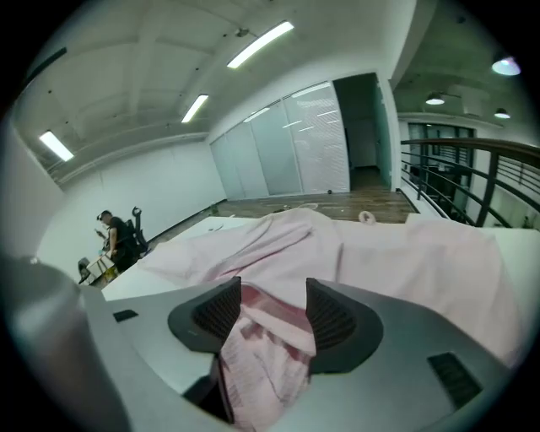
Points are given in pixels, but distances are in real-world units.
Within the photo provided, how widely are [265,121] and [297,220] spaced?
3.377m

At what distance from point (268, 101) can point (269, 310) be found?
141.60 inches

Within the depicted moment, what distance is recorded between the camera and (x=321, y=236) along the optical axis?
0.711ft

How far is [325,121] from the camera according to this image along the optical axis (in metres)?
2.044

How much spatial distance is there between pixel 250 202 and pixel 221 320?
3.768m

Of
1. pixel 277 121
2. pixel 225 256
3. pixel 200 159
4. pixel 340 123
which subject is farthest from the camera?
pixel 200 159

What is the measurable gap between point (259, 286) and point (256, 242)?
10.6 centimetres

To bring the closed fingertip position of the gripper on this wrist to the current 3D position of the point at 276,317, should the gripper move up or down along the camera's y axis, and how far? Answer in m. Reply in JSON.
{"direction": "down", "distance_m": 0.051}

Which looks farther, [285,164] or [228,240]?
[285,164]

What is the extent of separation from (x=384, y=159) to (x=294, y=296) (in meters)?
3.463

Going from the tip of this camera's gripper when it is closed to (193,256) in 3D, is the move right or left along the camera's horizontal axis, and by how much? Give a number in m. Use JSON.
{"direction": "left", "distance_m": 0.178}

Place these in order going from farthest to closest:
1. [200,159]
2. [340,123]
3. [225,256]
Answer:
[200,159] > [340,123] > [225,256]

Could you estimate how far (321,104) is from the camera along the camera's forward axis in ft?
6.230

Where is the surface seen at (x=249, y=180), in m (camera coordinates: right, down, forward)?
(-0.781, -1.198, 3.834)

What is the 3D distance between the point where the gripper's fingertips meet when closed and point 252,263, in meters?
0.103

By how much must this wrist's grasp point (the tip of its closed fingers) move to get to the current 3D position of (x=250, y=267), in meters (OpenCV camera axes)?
(-0.031, 0.026, 0.085)

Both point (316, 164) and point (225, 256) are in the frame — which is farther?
point (316, 164)

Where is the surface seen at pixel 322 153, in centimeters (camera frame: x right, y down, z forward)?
(102.1, -135.9, 241.0)

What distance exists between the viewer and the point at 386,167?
2126 millimetres

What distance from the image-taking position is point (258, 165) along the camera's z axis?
3404 mm

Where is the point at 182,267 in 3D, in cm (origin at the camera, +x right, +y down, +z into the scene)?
(-20.2, 10.7, 23.4)

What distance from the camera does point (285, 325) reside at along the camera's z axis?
102 millimetres

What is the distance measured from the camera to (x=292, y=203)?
2720 mm

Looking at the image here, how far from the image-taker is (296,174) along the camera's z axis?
9.665 feet

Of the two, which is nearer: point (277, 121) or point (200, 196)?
point (277, 121)

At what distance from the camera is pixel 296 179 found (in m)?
3.020

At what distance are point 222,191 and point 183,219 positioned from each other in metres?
1.814
